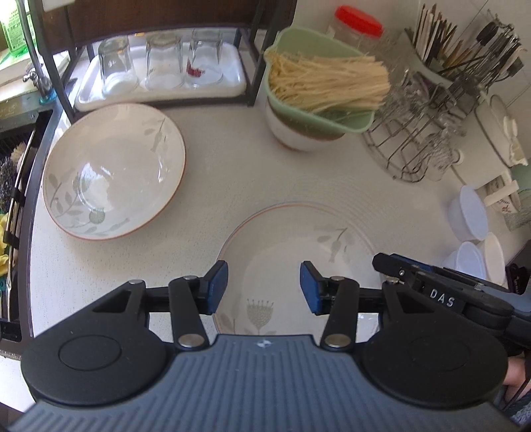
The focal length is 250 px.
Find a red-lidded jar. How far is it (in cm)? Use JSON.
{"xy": [354, 27], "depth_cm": 31.5}
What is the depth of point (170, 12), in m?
0.25
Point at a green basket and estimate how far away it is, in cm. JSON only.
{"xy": [294, 39], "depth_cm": 26.3}
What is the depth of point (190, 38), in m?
0.29
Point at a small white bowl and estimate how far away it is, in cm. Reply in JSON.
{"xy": [295, 135], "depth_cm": 28.2}
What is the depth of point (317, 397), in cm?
4.0
